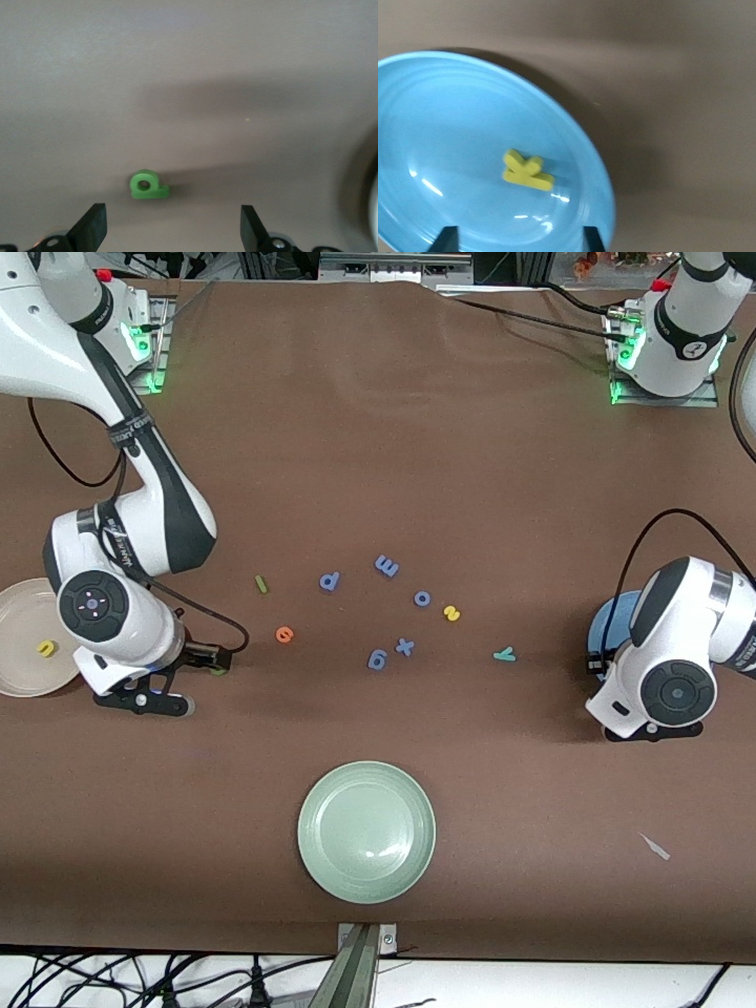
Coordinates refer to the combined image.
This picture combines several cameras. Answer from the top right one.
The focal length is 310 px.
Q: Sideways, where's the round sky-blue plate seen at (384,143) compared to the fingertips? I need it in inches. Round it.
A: left: 4
